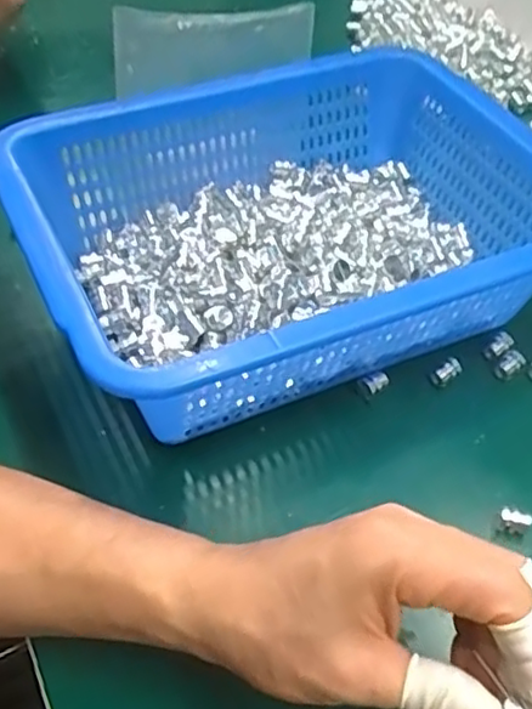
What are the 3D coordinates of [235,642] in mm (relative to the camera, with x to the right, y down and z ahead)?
(-11, 106, 269)

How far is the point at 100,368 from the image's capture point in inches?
12.35

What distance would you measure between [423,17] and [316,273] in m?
0.46

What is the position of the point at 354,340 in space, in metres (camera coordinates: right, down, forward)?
(0.046, -0.007, 0.388)

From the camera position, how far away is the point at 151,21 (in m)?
0.44

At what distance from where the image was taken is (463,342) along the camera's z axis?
1.518ft

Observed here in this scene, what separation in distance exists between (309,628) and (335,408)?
0.632 ft

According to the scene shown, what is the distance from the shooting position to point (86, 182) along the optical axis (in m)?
0.48

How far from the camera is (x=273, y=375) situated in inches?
15.04

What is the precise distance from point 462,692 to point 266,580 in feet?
0.26

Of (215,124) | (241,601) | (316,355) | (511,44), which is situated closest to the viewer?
(241,601)

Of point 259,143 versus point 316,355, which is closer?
point 316,355

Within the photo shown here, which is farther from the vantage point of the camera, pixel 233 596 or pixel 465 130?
pixel 465 130

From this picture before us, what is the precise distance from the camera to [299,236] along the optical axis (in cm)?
45.0

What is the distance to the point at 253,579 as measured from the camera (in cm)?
27.0

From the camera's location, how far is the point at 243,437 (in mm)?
435

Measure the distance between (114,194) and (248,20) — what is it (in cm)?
13.6

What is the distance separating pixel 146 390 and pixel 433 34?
0.58 m

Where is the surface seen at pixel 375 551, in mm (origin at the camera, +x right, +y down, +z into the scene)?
(38, 68, 252)

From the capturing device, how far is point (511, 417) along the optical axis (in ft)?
1.42

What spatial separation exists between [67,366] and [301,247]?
0.16 m

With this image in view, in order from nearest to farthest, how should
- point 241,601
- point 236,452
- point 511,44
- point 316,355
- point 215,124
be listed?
point 241,601 → point 316,355 → point 236,452 → point 215,124 → point 511,44

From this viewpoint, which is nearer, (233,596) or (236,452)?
(233,596)
